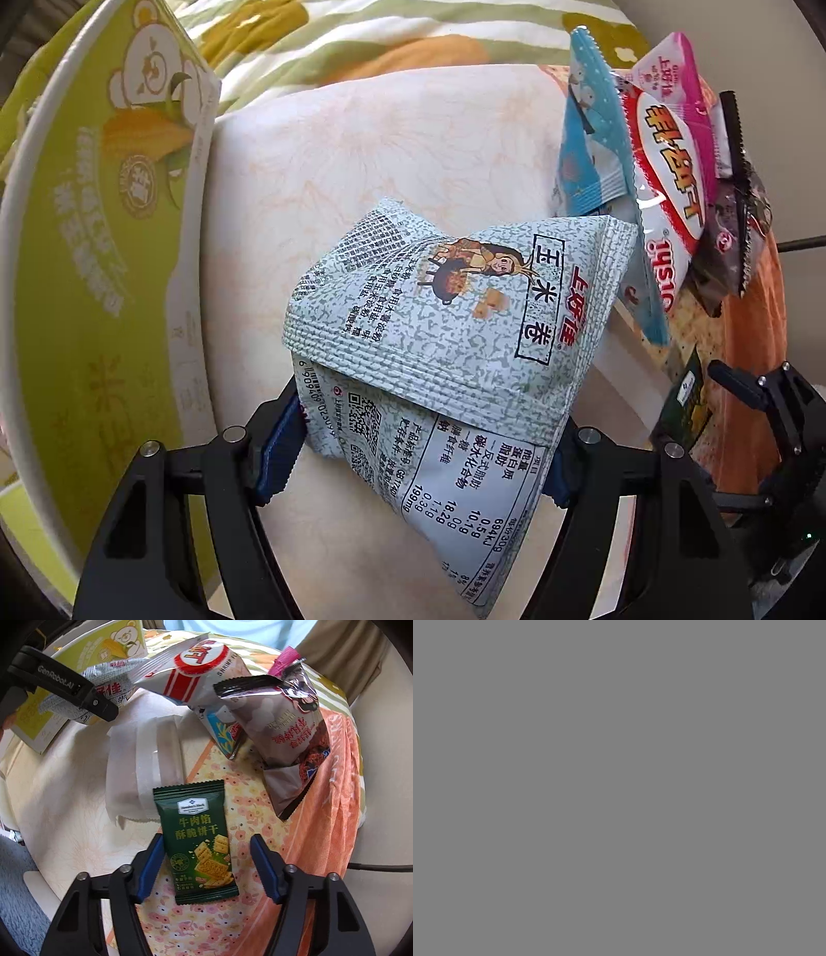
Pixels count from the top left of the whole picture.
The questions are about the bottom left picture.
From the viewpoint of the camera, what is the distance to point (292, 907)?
0.132ft

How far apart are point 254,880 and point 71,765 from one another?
0.258 meters

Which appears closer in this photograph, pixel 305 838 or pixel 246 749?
pixel 305 838

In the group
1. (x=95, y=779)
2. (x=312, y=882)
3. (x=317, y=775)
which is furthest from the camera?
(x=95, y=779)

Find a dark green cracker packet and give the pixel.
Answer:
(198,845)

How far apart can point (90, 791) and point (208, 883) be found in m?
0.156

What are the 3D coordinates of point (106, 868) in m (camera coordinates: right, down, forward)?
(-0.095, 0.070, 0.119)

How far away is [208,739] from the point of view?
0.149m

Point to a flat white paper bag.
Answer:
(144, 765)

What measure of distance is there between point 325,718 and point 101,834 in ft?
1.020

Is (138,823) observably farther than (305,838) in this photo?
Yes

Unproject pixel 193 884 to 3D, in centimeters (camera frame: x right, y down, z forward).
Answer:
(-0.9, 6.2, 10.0)

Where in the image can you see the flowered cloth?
(257, 806)

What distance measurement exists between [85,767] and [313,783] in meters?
0.257

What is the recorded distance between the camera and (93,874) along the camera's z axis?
0.118 m

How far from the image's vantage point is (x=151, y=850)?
3.32 inches

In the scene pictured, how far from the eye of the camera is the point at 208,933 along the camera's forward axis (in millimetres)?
94

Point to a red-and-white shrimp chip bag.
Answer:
(196, 666)

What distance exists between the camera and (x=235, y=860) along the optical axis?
11.3cm

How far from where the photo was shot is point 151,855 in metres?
0.081

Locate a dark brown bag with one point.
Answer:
(284, 724)

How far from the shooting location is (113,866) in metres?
0.119
